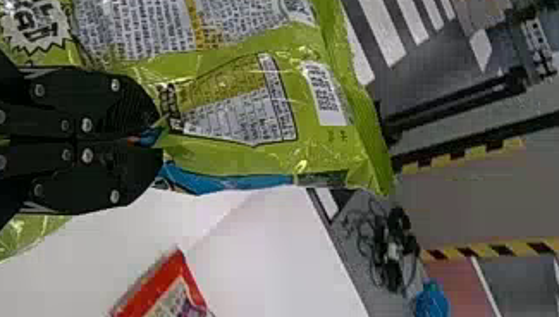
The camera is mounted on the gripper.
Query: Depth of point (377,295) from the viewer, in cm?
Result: Approximately 200.7 centimeters.
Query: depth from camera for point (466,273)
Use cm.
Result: The camera is 300.3 centimeters from point (466,273).
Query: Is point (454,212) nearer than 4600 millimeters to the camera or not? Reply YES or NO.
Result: YES.
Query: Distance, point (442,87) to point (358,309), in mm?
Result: It comes to 3801 millimeters.
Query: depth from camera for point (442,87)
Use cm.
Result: Estimated at 394.3 centimeters.
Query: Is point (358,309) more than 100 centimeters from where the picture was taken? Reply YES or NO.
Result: NO.
